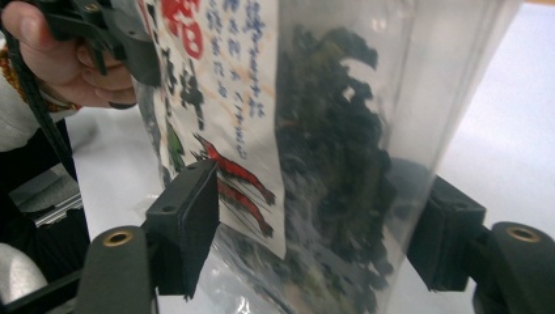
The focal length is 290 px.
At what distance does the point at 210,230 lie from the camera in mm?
93

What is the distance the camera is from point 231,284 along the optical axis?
164mm

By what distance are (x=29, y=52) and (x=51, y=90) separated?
4.5cm

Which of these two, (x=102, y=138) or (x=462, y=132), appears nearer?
(x=462, y=132)

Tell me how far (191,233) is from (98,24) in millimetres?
137

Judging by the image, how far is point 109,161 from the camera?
27.5 cm

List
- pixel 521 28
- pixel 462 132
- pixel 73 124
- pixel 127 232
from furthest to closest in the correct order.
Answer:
pixel 73 124 > pixel 521 28 > pixel 462 132 > pixel 127 232

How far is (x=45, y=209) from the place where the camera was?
117.6 cm

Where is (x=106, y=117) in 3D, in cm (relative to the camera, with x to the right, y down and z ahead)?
(-20.4, -4.8, 33.9)

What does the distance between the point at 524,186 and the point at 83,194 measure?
32.9 cm

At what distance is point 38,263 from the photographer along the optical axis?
313 millimetres

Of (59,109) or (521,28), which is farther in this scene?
(521,28)

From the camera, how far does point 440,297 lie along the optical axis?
5.43 inches

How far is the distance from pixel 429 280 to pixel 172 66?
0.399 ft

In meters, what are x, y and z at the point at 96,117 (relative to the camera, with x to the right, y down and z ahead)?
(-0.220, -0.048, 0.344)

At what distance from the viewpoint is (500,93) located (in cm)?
23.2

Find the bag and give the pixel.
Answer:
(327, 131)

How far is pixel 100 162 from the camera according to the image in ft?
0.906
